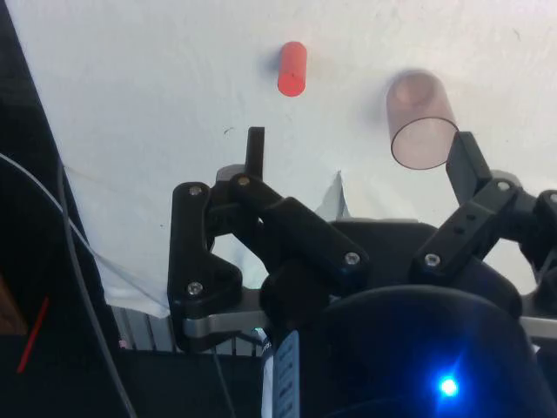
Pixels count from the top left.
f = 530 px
width of the red cylinder located at (292, 70)? [mm] Answer: 27
What's the depth to the red cylinder located at (292, 70)? [mm] Answer: 527
